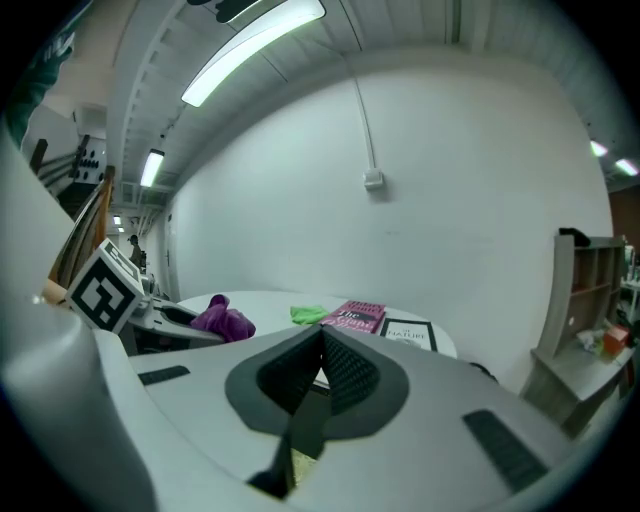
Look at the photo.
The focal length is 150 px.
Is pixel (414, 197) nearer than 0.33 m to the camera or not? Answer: nope
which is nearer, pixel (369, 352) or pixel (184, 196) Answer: pixel (369, 352)
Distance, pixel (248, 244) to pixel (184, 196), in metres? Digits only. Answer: 1.886
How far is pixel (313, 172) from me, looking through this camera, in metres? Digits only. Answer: 0.786
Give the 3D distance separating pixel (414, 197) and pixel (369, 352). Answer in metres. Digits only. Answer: 0.695
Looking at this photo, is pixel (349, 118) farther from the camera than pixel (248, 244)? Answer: nope
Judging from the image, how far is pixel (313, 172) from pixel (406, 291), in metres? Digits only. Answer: 0.765
